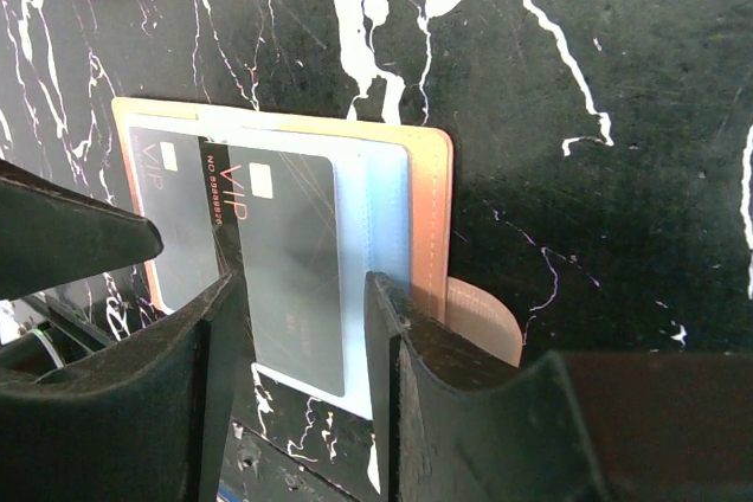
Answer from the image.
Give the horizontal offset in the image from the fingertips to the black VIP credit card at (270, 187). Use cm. 1.1 to the left
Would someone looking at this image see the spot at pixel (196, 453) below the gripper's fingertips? yes
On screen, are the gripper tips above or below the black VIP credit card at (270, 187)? below
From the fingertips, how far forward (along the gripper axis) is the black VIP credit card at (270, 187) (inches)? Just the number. 1.3
